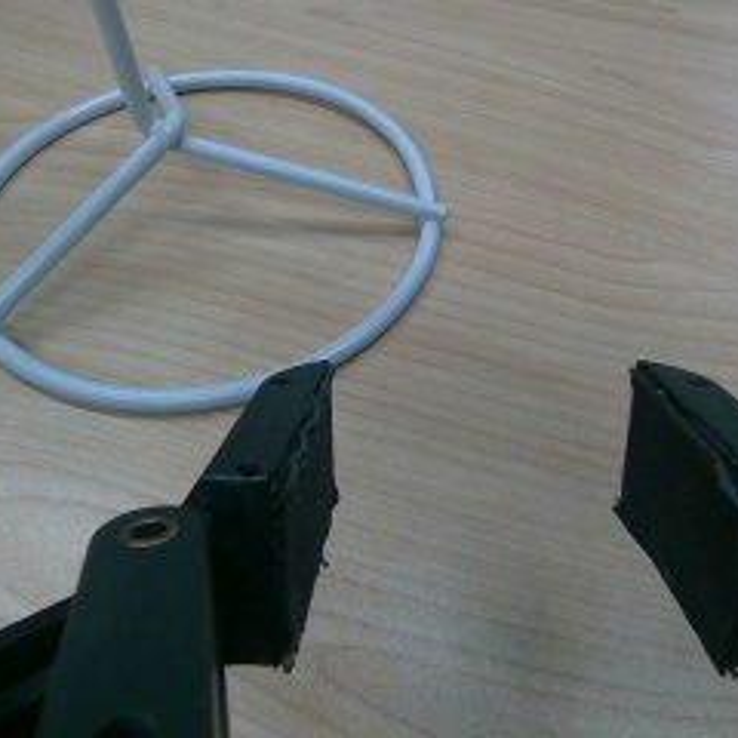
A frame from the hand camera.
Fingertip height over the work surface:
4 cm
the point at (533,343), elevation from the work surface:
0 cm
